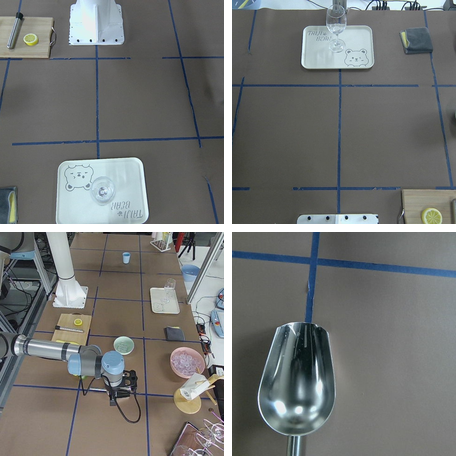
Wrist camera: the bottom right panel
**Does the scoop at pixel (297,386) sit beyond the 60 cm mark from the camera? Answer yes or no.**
no

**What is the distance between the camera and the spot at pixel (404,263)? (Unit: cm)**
31.6 cm

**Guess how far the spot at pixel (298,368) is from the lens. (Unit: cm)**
29.0 cm

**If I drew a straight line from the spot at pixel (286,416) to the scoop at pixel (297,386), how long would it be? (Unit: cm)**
4.0 cm

